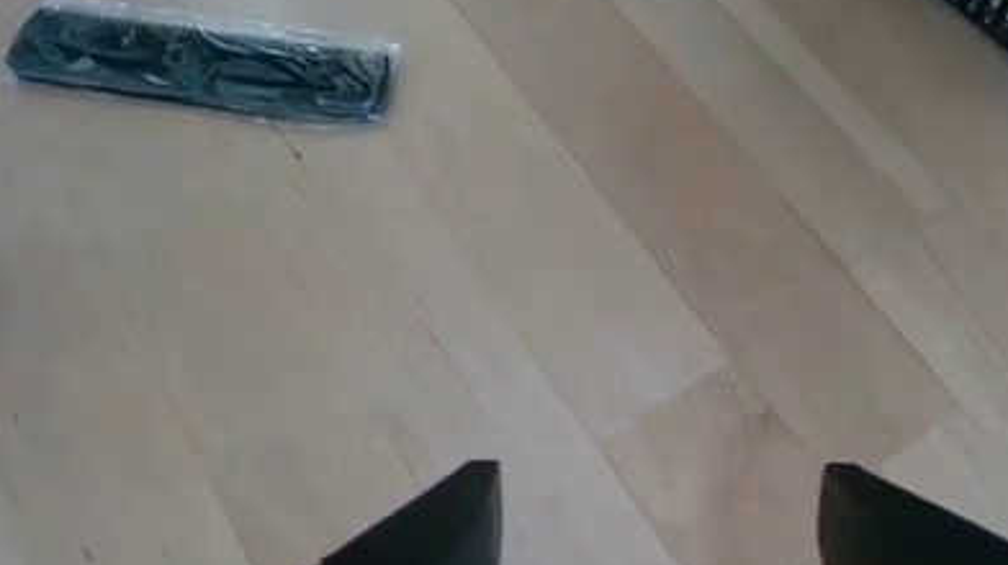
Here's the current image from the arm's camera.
* **distance camera to the comb at x=253, y=68 (inches):** 10.9
* **length of the comb at x=253, y=68 (inches):** 5.0
